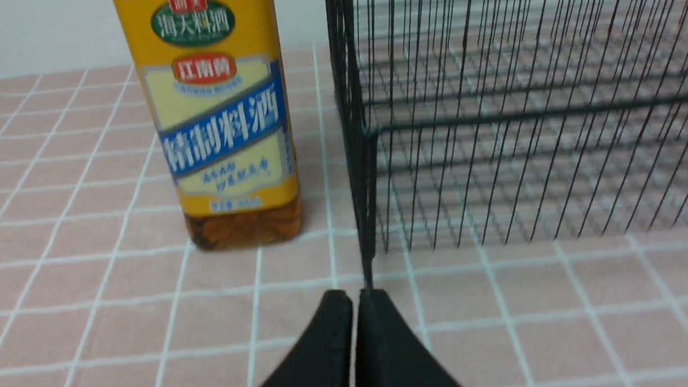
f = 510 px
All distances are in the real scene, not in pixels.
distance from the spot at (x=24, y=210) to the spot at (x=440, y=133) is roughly 37.0 centimetres
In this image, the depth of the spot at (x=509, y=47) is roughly 59.2 centimetres.
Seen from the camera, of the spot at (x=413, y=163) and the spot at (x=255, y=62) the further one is the spot at (x=413, y=163).
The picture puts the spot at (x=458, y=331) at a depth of 32.4 centimetres.
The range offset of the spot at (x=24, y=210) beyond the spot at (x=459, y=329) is 10.8 centimetres.
